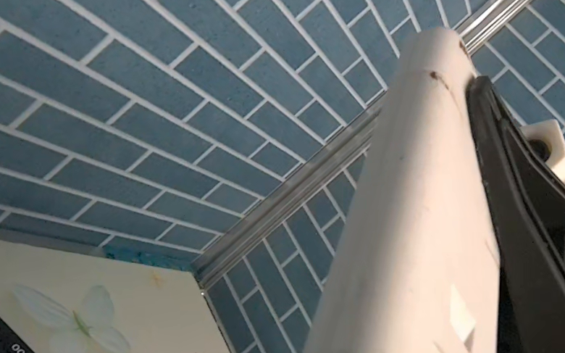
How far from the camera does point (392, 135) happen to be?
111 mm

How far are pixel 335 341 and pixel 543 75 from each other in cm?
67.3

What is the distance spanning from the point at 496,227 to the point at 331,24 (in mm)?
481

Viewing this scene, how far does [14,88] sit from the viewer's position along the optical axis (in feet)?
1.584

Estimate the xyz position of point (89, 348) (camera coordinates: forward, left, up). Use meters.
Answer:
(0.540, 0.173, -0.154)

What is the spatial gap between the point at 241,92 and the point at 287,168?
185 millimetres

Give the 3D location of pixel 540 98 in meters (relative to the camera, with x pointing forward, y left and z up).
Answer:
(0.620, -0.362, 0.101)

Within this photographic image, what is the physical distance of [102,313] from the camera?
0.582 m

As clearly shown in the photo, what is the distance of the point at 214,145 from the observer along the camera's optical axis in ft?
2.118

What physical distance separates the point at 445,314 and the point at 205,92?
50.5 centimetres

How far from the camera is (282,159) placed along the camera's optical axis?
0.733 m

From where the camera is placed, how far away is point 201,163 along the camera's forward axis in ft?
2.159

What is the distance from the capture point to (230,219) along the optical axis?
0.786 metres

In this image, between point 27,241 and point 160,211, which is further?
point 160,211

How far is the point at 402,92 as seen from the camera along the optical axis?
0.123 meters

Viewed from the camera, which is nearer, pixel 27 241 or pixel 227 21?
pixel 227 21

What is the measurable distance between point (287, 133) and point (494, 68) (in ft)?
1.030

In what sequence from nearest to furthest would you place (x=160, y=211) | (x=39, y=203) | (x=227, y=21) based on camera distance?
1. (x=227, y=21)
2. (x=39, y=203)
3. (x=160, y=211)

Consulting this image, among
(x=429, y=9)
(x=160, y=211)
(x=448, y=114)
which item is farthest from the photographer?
(x=160, y=211)

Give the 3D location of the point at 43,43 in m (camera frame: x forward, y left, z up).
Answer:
(0.462, 0.182, 0.101)

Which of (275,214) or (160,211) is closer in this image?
(160,211)

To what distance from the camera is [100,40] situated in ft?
1.576

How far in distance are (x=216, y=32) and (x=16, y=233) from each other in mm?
285
